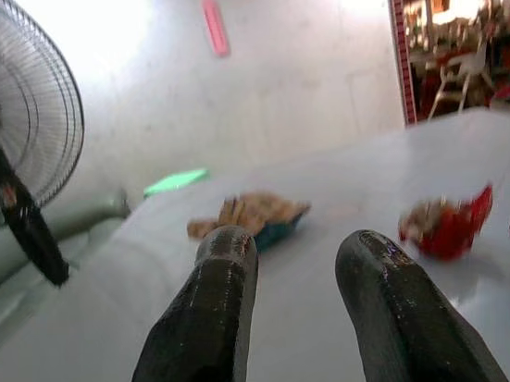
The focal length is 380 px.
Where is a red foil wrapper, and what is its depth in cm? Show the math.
Location: (442, 227)
Edge pixels: (402, 240), (486, 218)
Apparent size = sqrt((486 - 402)^2 + (240 - 218)^2) = 87 px
True size: about 7.3 cm
Distance = focal length * true size / apparent size = 380 * 7.3 / 87 = 31.9 cm
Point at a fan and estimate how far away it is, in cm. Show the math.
Location: (27, 107)
Edge pixels: (28, 17), (28, 255)
Apparent size = 255 - 17 = 238 px
True size: about 46.7 cm
Distance = focal length * true size / apparent size = 380 * 46.7 / 238 = 74.6 cm
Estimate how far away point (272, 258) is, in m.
0.421
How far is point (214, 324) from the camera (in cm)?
6.2
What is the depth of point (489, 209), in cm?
32.4
